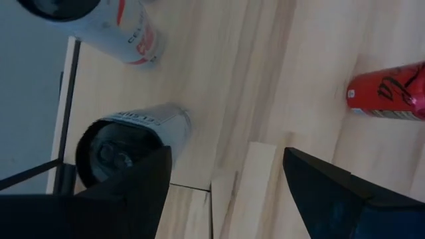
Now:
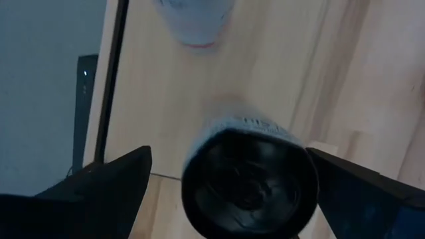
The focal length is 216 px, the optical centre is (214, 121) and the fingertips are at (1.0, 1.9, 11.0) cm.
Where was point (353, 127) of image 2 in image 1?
[288, 129]
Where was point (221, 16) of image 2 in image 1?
[128, 39]
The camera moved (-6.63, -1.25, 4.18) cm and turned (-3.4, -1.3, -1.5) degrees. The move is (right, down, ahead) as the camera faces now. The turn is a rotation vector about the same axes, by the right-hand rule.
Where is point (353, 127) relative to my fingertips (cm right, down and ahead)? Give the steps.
In image 1: (288, 129)
Lens distortion: small
With the camera's turn undone = (288, 129) rotated by (3.4, 1.3, 1.5) degrees = (293, 118)
Disparity in x = 293 − 353 = -60 px
Pixels from centre = 293 − 214 = 79 px
Depth = (focal length × move right − pixels from centre × move ahead) / disparity = (216 × (-6.63) − 79 × 4.18) / (-60) = (-1432.08 − 330.22) / (-60) = -1762.3 / (-60) = 29.4 cm
Right of the camera ≈ 19.3 cm
Down from the camera ≈ 0.8 cm
Offset = (right, down, depth) − fingertips = (19.3, 0.8, 29.4) − (1.0, 1.9, 11.0) = (18.3, -1.1, 18.4) cm
Would closing now pinch that exact spot? no
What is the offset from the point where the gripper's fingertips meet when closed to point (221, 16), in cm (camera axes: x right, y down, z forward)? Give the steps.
In image 1: (128, 39)
Lens distortion: small
With the camera's turn undone = (128, 39) rotated by (3.4, 1.3, 1.5) degrees = (134, 23)
Disparity in x = 134 − 221 = -87 px
Pixels from centre = 134 − 214 = -80 px
Depth = (focal length × move right − pixels from centre × move ahead) / disparity = (216 × (-6.63) − (-80) × 4.18) / (-87) = (-1432.08 − (-334.4)) / (-87) = -1097.68 / (-87) = 12.6 cm
Right of the camera = (x − centre x) × depth / focal length = (221 − 214) × 12.6 / 216 = 0.4 cm
Down from the camera = (y − centre y) × depth / focal length = (16 − 121) × 12.6 / 216 = -6.1 cm
Offset = (right, down, depth) − fingertips = (0.4, -6.1, 12.6) − (1.0, 1.9, 11.0) = (-0.6, -8.0, 1.6) cm
Would closing now pinch that exact spot? no
